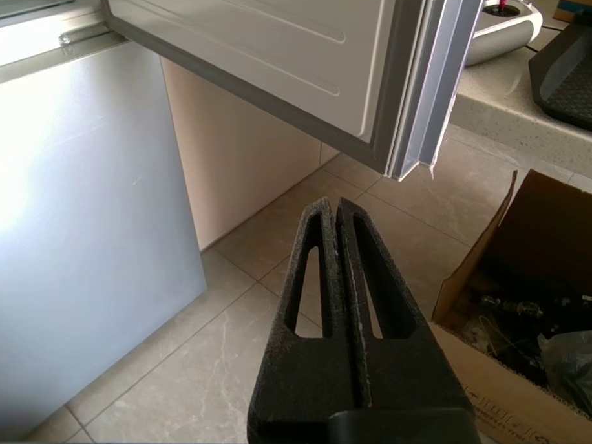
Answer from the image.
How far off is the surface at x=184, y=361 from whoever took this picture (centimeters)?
About 115.2 cm.
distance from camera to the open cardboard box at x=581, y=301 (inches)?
50.3 in.
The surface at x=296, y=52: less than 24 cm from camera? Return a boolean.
False
